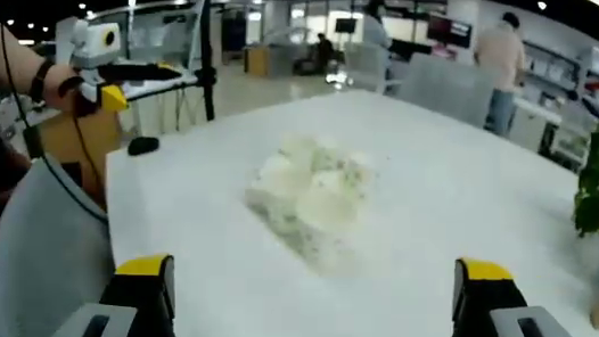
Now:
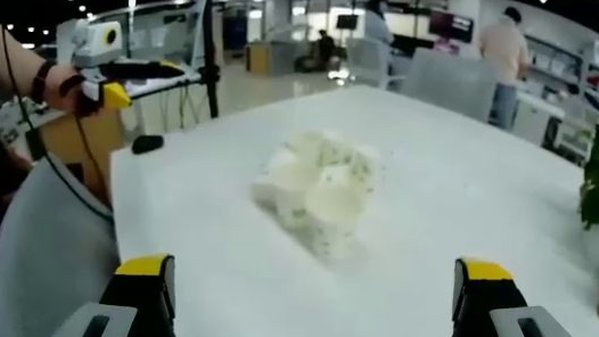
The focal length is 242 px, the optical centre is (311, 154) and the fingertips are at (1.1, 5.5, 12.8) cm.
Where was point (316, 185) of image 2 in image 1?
[307, 190]
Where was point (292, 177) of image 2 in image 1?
[284, 182]
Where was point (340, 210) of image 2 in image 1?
[331, 216]
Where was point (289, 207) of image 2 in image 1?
[281, 213]
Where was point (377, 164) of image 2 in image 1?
[370, 171]
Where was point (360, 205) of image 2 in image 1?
[351, 212]
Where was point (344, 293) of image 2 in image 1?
[334, 298]
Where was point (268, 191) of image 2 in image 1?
[260, 196]
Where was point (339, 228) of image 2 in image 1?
[330, 234]
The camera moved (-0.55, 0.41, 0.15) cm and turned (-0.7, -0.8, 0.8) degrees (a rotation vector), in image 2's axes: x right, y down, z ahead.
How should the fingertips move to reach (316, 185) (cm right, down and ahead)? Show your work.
Match in image 1: (307, 190)
Lens distortion: small
Corrected for the turn = (307, 190) rotated by (0.7, 0.8, -0.8) degrees = (311, 187)
Shift in x = 311 - 316 = -5 px, too small to triangulate
Depth ≈ 30.4 cm
Right of the camera = (x - centre x) · depth / focal length = (316 - 311) · 30.4 / 242 = 0.6 cm
Down from the camera = (y - centre y) · depth / focal length = (185 - 154) · 30.4 / 242 = 3.9 cm
From the fingertips = (right, down, depth) - fingertips = (0.6, 3.9, 30.4) - (1.1, 5.5, 12.8) = (-0.5, -1.6, 17.6) cm
Would closing now pinch that exact spot? no
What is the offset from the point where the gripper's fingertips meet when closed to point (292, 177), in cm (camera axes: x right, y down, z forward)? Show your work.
Match in image 1: (284, 182)
Lens distortion: small
Corrected for the turn = (284, 182) rotated by (0.7, 0.8, -0.8) degrees = (288, 179)
Shift in x = 288 - 292 = -4 px, too small to triangulate
Depth ≈ 32.8 cm
Right of the camera = (x - centre x) · depth / focal length = (292 - 311) · 32.8 / 242 = -2.6 cm
Down from the camera = (y - centre y) · depth / focal length = (177 - 154) · 32.8 / 242 = 3.1 cm
From the fingertips = (right, down, depth) - fingertips = (-2.6, 3.1, 32.8) - (1.1, 5.5, 12.8) = (-3.7, -2.4, 20.0) cm
Would closing now pinch that exact spot? no
